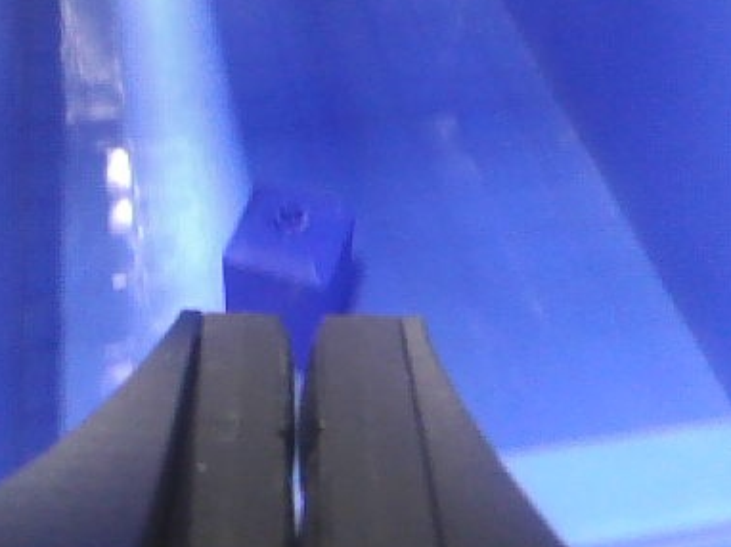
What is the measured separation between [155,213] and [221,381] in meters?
0.384

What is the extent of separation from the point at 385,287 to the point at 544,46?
19.4cm

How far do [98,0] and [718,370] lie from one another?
1.356 ft

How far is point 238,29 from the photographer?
576 mm

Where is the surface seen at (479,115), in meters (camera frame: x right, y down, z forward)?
(0.065, -0.090, 0.541)

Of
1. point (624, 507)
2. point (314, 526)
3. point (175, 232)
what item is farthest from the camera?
point (175, 232)

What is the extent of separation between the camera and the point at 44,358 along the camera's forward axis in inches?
16.48

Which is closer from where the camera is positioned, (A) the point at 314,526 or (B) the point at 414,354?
(A) the point at 314,526

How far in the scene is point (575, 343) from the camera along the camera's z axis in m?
0.450

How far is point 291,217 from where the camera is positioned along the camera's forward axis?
1.254ft

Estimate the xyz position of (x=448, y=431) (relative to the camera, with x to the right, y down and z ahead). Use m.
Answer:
(0.008, 0.015, 0.097)

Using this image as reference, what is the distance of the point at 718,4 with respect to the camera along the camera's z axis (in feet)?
1.312

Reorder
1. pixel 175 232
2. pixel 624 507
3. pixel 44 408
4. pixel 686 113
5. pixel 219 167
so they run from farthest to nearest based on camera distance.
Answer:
pixel 219 167
pixel 175 232
pixel 686 113
pixel 44 408
pixel 624 507

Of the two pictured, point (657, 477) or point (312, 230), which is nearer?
point (657, 477)

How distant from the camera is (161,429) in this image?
90 millimetres

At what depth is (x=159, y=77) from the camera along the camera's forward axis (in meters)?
0.544

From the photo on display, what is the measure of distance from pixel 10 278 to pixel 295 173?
0.162 metres

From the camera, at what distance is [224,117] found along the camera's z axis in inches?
20.76

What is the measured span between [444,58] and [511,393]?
23.0 centimetres

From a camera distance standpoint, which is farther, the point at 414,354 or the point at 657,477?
the point at 657,477

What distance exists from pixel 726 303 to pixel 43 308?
0.994 feet

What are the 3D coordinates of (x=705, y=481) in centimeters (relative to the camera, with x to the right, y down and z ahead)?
(7.7, 4.7, 23.4)

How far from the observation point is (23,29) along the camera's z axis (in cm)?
51.9
